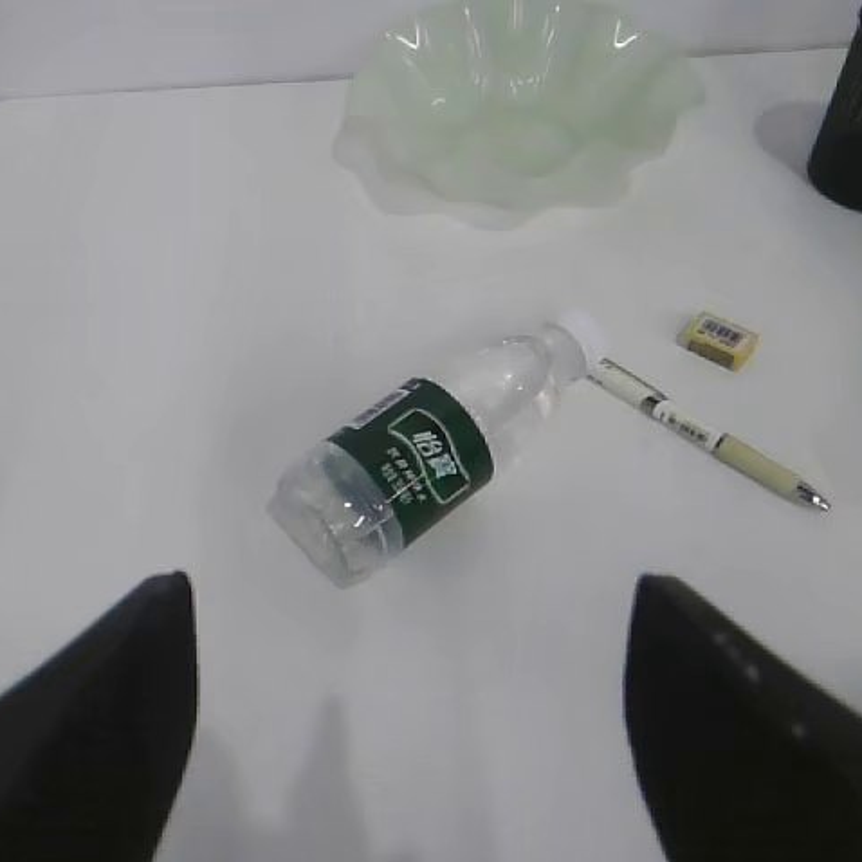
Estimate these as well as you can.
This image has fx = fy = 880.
Tell me whether the pen at (626, 386) or the bottle at (413, 458) is closer to the end effector's fingertips.
The bottle.
Along the tool's pointing axis, how far past the tip is the yellow eraser at (709, 334)?
34.7 cm.
For the yellow eraser at (709, 334), what's the left/right correction for the gripper?
Right: 16.2 cm.
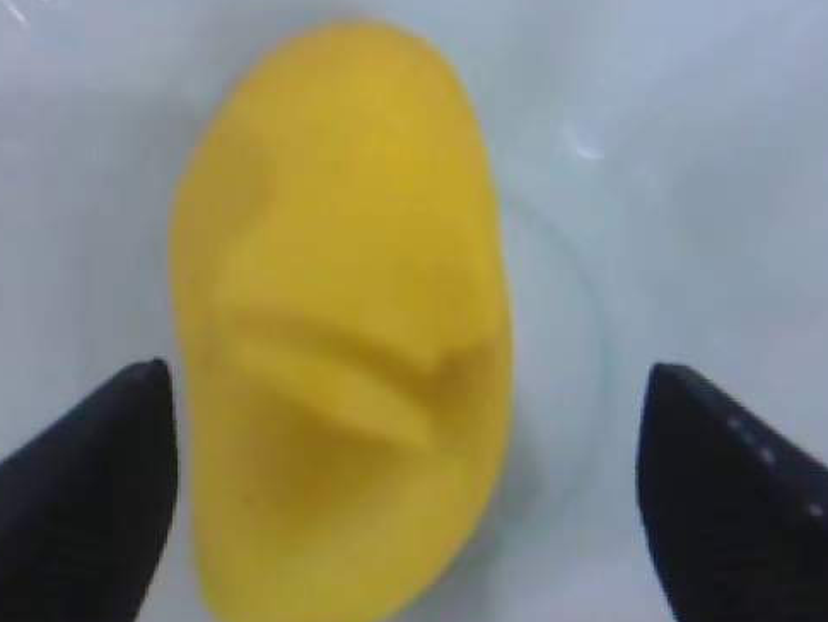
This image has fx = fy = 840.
Along the tool's pointing axis, how far past the tip is the mango at (338, 281)?
2.2 cm.
For the mango at (338, 281), what's the left/right correction for the gripper?
Left: 1.1 cm.
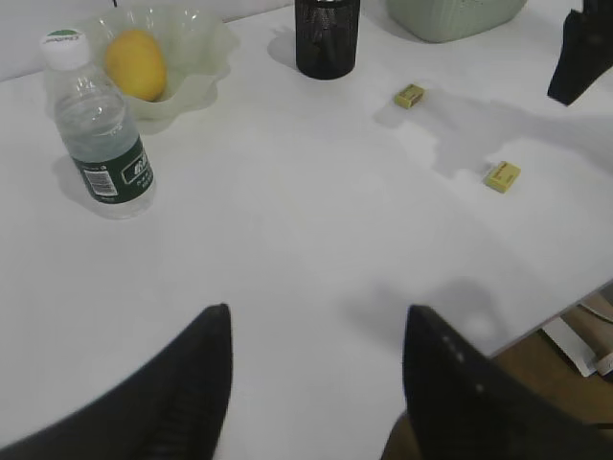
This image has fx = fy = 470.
Along the tool's pointing axis, how far past the tip is the bottle at (94, 122)?
27.6 cm.
For the bottle at (94, 122), what's the left/right correction for the gripper?
Left: 17.3 cm.
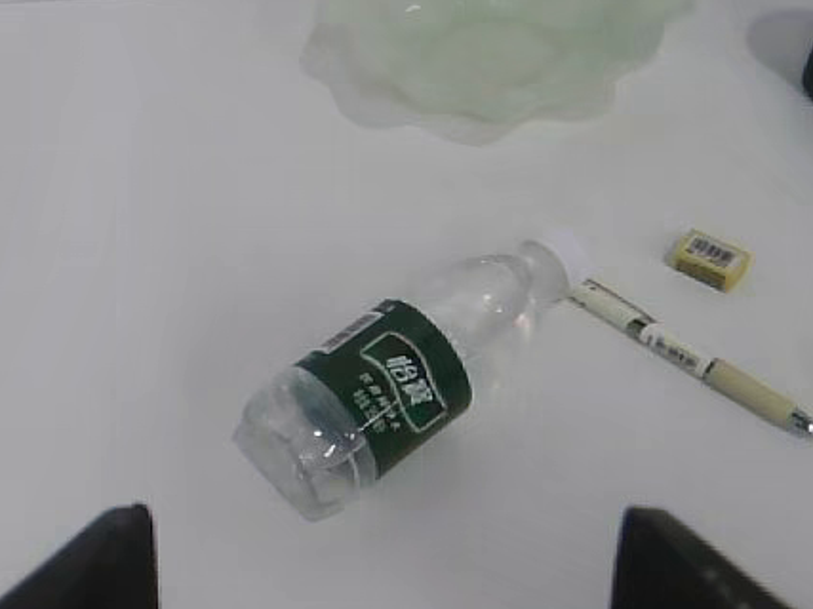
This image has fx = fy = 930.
Along the tool's pointing axis, how far past the tip is the bottle at (383, 387)?
23.4 cm.
For the pen at (730, 381), what's the left/right correction for the gripper?
Right: 16.0 cm.
